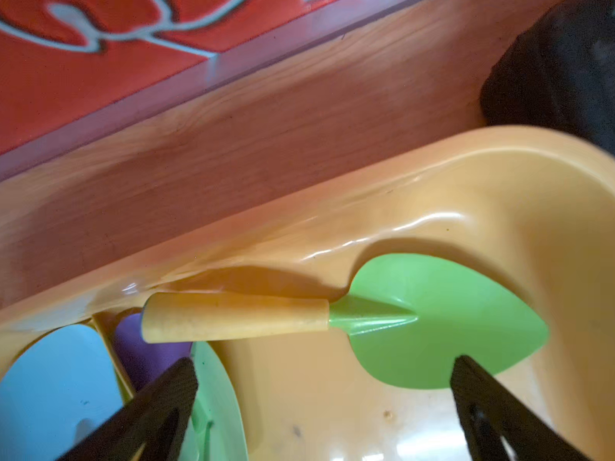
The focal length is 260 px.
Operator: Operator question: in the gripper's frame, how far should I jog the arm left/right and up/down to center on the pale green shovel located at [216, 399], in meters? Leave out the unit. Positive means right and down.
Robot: (-0.063, 0.069)
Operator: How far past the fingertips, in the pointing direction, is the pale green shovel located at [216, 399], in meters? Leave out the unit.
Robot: 0.031
